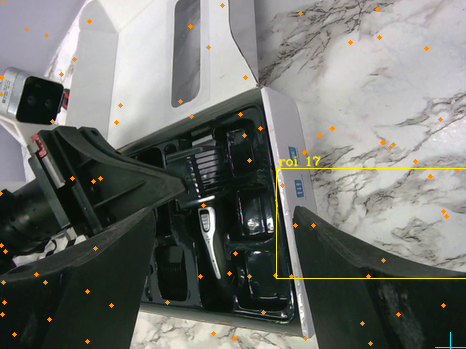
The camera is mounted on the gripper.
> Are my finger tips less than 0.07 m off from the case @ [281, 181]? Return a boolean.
False
